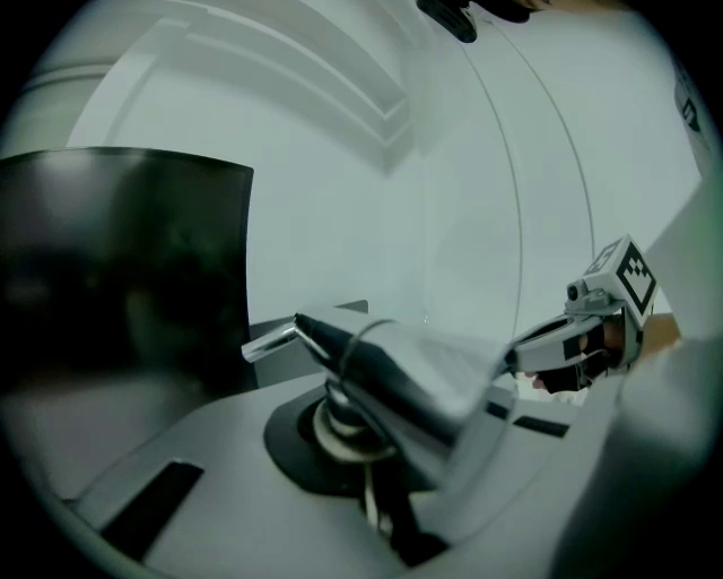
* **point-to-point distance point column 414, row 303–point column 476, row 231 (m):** 0.391
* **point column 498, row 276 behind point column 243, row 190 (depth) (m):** 0.410
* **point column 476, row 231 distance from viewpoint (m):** 0.572
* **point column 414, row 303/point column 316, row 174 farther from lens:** point column 414, row 303
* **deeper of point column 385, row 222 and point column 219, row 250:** point column 385, row 222
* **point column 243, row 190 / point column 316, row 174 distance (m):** 0.363
